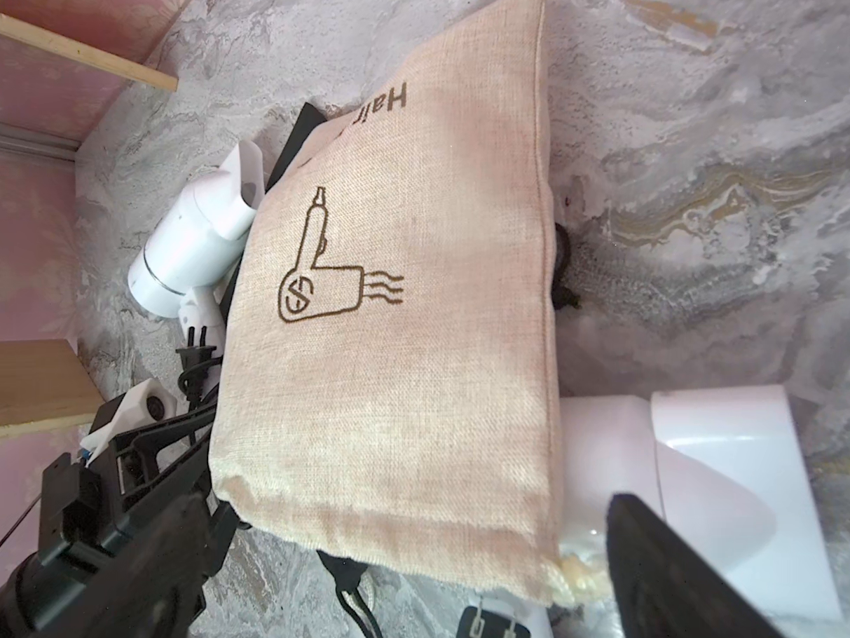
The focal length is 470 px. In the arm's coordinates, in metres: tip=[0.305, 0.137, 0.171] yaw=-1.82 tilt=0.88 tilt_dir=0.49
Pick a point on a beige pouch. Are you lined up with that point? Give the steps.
Beige pouch: at (385, 439)
Spot straight below the gripper: (550, 449)
Offset right in the image ~ -0.060 m
Offset up in the image ~ -0.004 m
Image right, in the arm's axes = (cos(yaw), sin(yaw)) = (cos(-1.82), sin(-1.82)) = (-0.247, -0.969)
Image up, in the arm's axes = (-sin(yaw), cos(yaw)) = (0.969, -0.247)
Move = offset right * image right + offset up * image up = -0.060 * (-0.247, -0.969) + (-0.004) * (0.969, -0.247) = (0.011, 0.059) m
Goal = tip + move = (0.305, 0.137) + (0.011, 0.059) = (0.316, 0.196) m
Length of the move = sqrt(0.011**2 + 0.059**2) = 0.060 m
Lined up (within 0.02 m)? 0.060 >= 0.02, so no
